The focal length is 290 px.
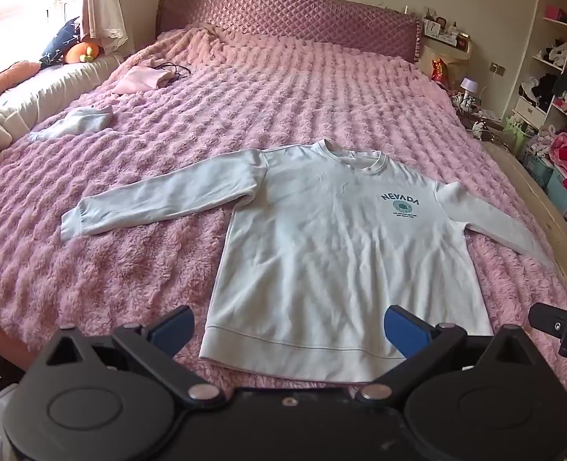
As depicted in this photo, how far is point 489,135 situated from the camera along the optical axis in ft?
4.268

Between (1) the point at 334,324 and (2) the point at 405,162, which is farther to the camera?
(2) the point at 405,162

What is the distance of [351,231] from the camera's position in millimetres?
543

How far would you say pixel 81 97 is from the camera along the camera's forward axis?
104.9cm

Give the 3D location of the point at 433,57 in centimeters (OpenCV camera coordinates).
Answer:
(109.4, -128.3, 170.4)

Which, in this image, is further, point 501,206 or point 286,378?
point 501,206

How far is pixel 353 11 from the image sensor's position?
1.623 metres

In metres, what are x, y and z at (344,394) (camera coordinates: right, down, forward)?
(0.014, 0.038, 0.060)

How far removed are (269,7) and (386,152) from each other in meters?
1.616

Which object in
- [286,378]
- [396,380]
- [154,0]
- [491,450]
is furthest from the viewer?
[154,0]

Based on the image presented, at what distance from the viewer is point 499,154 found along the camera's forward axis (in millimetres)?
1187

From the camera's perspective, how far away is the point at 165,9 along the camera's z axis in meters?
1.610

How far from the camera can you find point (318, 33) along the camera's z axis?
1.713 metres

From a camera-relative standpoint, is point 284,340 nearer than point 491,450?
No

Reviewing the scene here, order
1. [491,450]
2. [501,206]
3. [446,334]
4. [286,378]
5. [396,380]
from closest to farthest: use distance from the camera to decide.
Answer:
[491,450] → [396,380] → [446,334] → [286,378] → [501,206]

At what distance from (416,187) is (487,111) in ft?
4.772

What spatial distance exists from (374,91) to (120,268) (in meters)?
1.439

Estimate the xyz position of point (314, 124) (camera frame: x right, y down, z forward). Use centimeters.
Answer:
(9.8, -34.4, 91.7)

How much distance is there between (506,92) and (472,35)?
2.215 feet

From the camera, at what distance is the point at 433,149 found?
35.17 inches

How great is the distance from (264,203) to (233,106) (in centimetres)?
57.6

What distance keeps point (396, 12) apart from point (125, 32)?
6.068 feet

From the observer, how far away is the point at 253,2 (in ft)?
5.307
